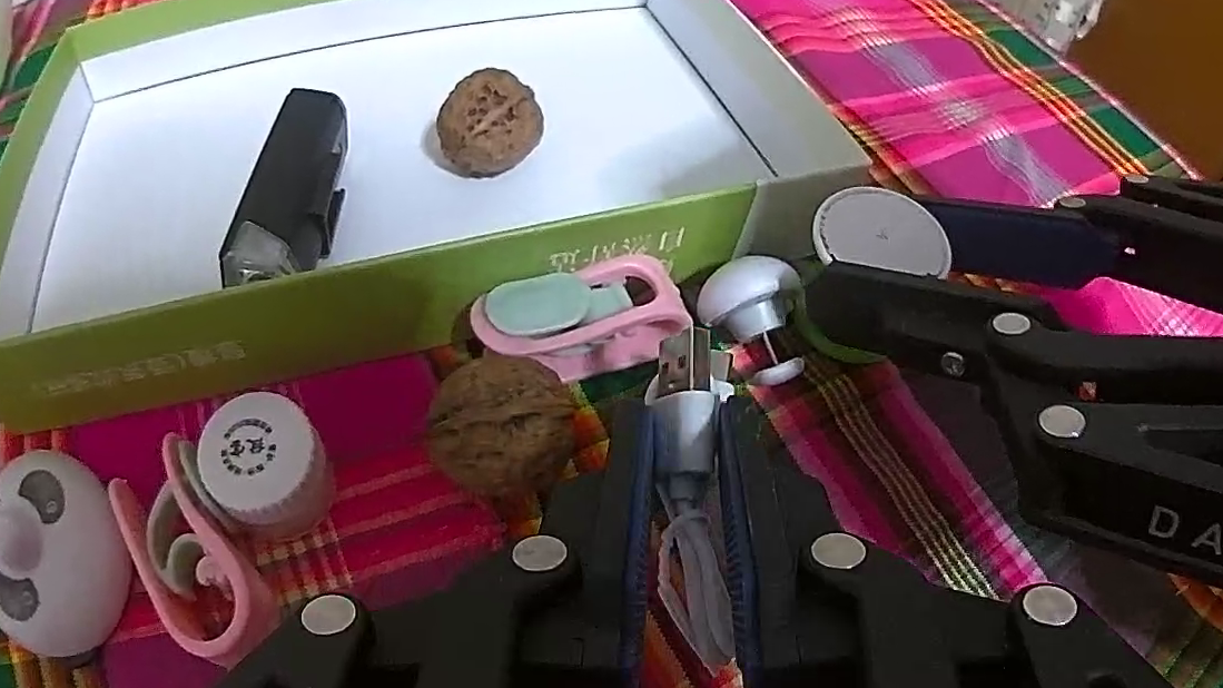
If you convert top-origin pixel y to y-up coordinates using y' = height - y, which has the larger y', the small white-capped bottle at pixel [266, 468] or the walnut?
The walnut

If pixel rows were numbered from the bottom of the photo upward, which of the pink clip or the walnut would sit on a higher-numbered row?
The walnut

To place a cup beside the walnut on the side away from the small white-capped bottle at pixel [266, 468], should it go right or left of the walnut in the image?
Right

For someone facing the camera, would it be right to tell them the walnut is on their right compared to the small white-capped bottle at pixel [266, 468]?
No

Which of the small white-capped bottle at pixel [266, 468] or the white mushroom-shaped knob could a straight wire from the camera reach using the shorter length?
The small white-capped bottle

Does the green-and-white box at pixel [349, 312] come after or before the image centre in a left-to-right scan?
Before

